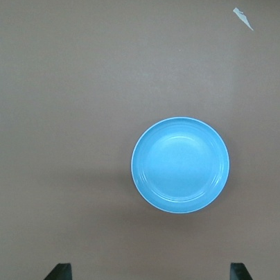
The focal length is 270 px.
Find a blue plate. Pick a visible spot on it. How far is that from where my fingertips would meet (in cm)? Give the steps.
Where the fingertips would meet: pixel (151, 268), depth: about 16.4 cm
Blue plate: pixel (180, 165), depth: about 55.9 cm
Ahead = object depth - fingertip depth = 55.9 - 16.4 = 39.5 cm
Right of the fingertips: about 3.5 cm
Down from the fingertips: about -6.6 cm
Total distance = sqrt(ahead^2 + right^2 + down^2) = sqrt(39.5^2 + 3.5^2 + (-6.6)^2) = 40.2 cm
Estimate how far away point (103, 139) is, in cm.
55.4
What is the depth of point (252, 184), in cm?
57.5
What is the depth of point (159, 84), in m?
0.538
